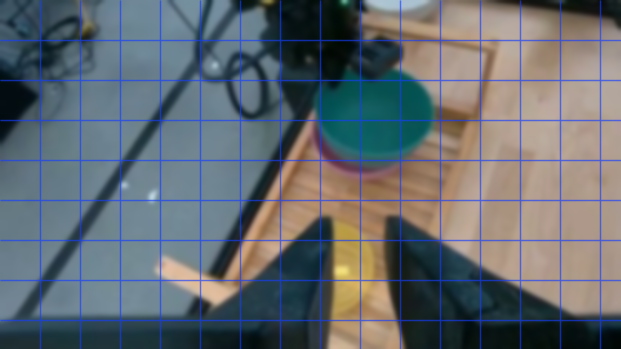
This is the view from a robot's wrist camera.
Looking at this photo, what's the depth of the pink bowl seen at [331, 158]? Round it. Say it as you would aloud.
Twenty-one inches
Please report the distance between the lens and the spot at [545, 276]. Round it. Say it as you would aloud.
Nineteen inches
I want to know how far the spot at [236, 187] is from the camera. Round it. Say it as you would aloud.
Sixty-four inches
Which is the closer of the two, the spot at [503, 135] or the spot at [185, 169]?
The spot at [503, 135]
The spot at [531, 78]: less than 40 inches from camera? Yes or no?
Yes
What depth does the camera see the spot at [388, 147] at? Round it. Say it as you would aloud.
Twenty-one inches
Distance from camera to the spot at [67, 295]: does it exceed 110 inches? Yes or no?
No
